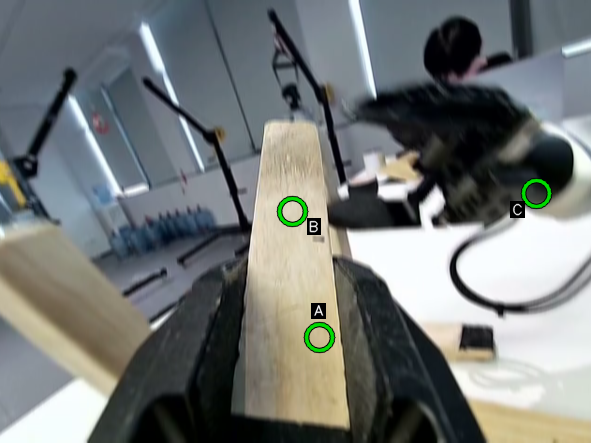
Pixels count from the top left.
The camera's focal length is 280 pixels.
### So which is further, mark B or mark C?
mark C

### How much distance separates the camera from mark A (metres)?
0.078

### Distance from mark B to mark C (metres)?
0.164

